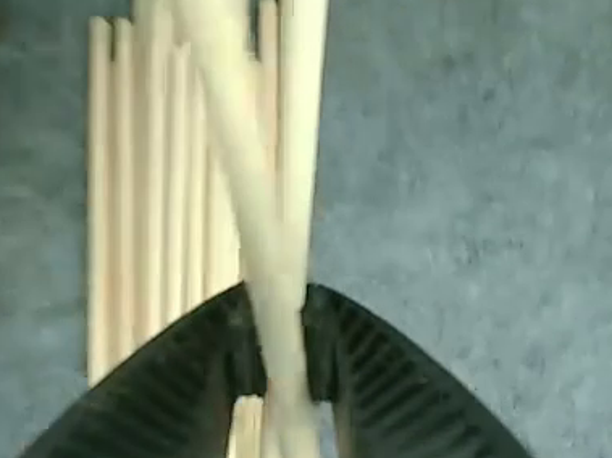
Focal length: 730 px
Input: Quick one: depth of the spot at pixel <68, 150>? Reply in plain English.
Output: The estimated depth of the spot at pixel <68, 150> from the camera is 22.8 cm.
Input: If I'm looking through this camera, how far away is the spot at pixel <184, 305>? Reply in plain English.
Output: The spot at pixel <184, 305> has a depth from the camera of 23.2 cm.
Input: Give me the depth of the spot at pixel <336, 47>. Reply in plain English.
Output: The image puts the spot at pixel <336, 47> at a depth of 23.2 cm.
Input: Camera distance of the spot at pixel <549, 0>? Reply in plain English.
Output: The spot at pixel <549, 0> sits 23.7 cm from the camera.
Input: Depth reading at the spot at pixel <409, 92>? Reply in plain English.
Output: The z-distance from the camera to the spot at pixel <409, 92> is 23.6 cm.
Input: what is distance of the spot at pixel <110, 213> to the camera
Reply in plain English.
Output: The depth of the spot at pixel <110, 213> is 22.7 cm.
